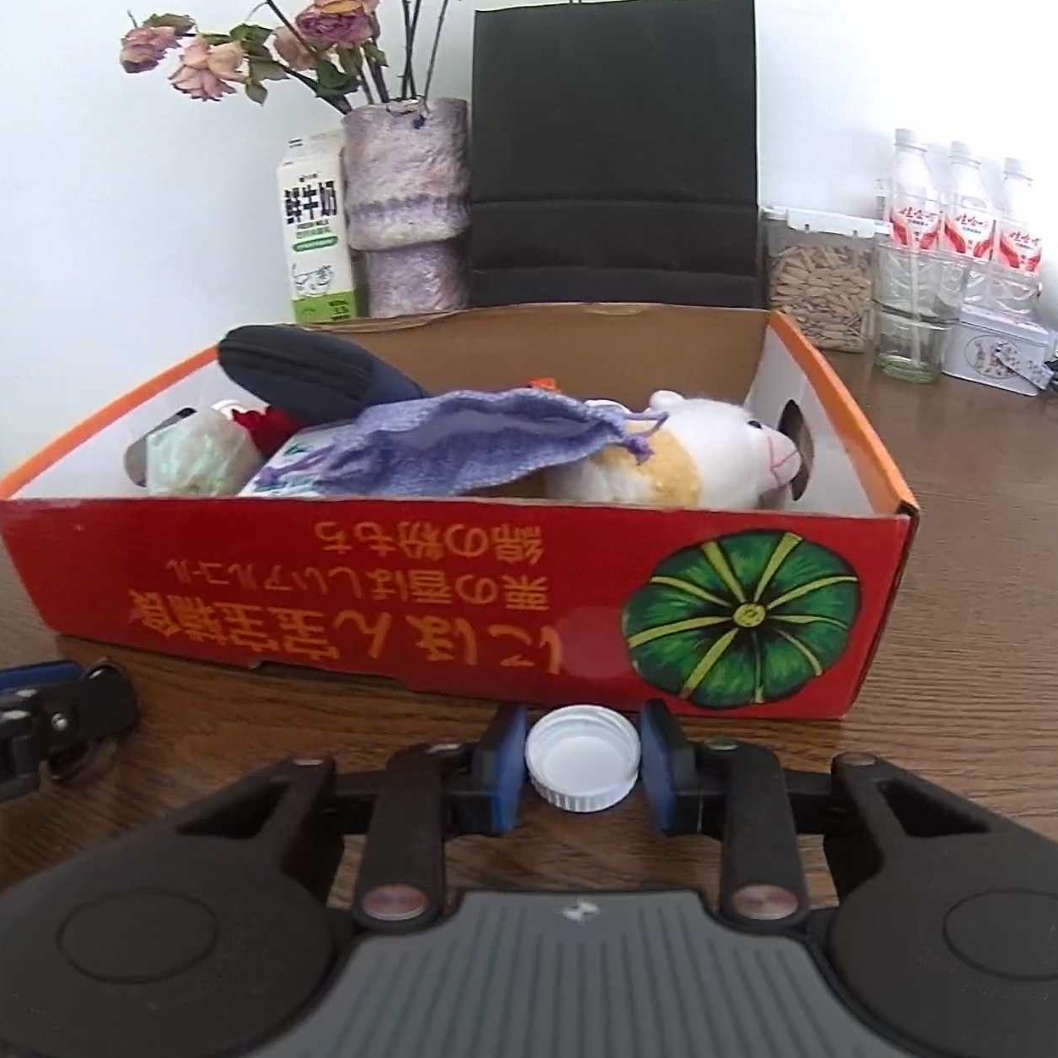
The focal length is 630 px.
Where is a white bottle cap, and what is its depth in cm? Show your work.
Position in the image: (582, 758)
Edges: (582, 704), (582, 813)
Size in the image = 813 − 704 = 109 px
Physical size ≈ 2.6 cm
Depth = focal length × physical size ÷ size in the image = 630 × 2.6 ÷ 109 = 15.0 cm
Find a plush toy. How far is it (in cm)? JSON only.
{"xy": [701, 457], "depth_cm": 20.9}
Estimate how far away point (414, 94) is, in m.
0.442
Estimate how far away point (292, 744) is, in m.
0.171
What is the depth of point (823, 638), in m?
0.153
